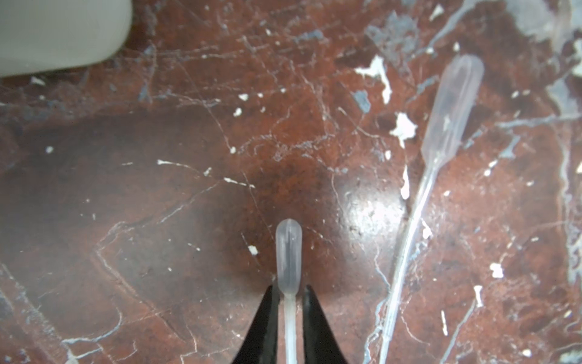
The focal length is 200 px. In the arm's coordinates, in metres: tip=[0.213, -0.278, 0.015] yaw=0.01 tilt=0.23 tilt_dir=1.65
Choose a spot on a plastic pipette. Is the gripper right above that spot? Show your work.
Plastic pipette: pixel (461, 79)
Where the gripper would land: (288, 285)
Error right in the picture ≈ 0.067 m
Error up in the picture ≈ 0.089 m
Picture right, in the arm's axes = (cos(yaw), sin(yaw)) = (cos(0.01), sin(0.01)) = (1.000, 0.010)
Picture up, in the arm's axes = (-sin(yaw), cos(yaw)) = (-0.010, 1.000)
Move = error right * picture right + error up * picture up = 0.067 * (1.000, 0.010) + 0.089 * (-0.010, 1.000) = (0.066, 0.090) m
Target = tip + move = (0.213, -0.278) + (0.066, 0.090) = (0.279, -0.188) m
Length of the move = sqrt(0.066^2 + 0.090^2) = 0.112 m
Lined up (within 0.02 m)? 0.112 >= 0.02, so no
